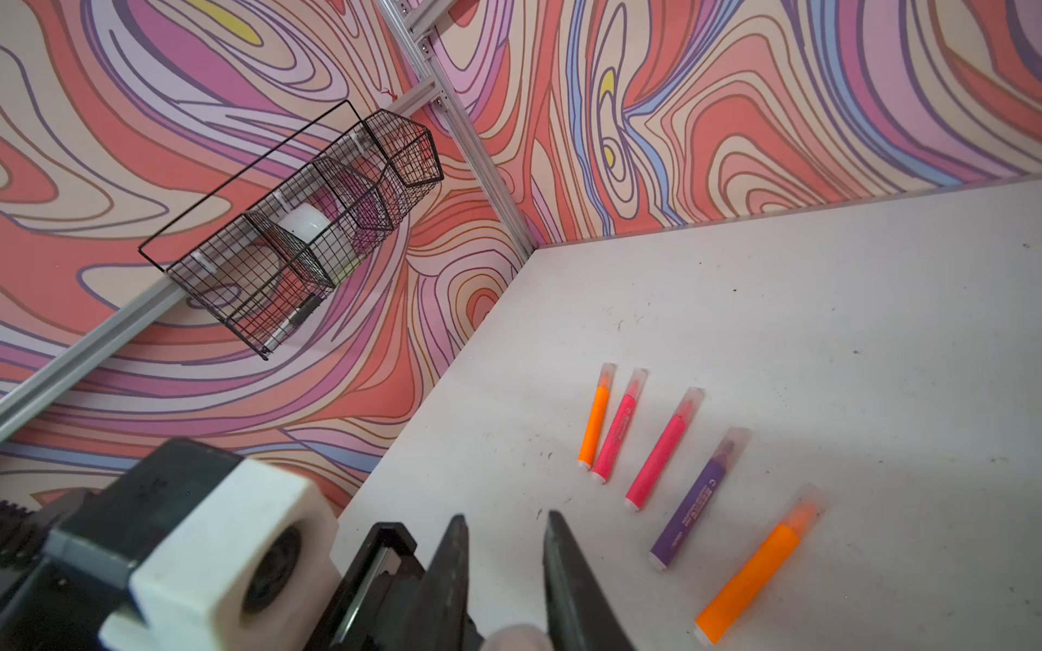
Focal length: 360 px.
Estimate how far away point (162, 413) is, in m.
0.49
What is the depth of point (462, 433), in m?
0.55
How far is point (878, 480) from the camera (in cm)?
27.0
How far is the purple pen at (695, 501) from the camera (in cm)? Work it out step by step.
Physical span ≈ 14.2 cm
Edges: (654, 565), (743, 428)
Apparent span = sqrt((743 - 654)^2 + (565 - 428)^2) = 163 px
Depth = focal length * physical span / apparent span = 360 * 14.2 / 163 = 31.4 cm
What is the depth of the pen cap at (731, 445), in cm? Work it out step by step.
Physical span ≈ 3.9 cm
Edges: (720, 465), (742, 428)
Apparent span = sqrt((742 - 720)^2 + (465 - 428)^2) = 43 px
Depth = focal length * physical span / apparent span = 360 * 3.9 / 43 = 32.7 cm
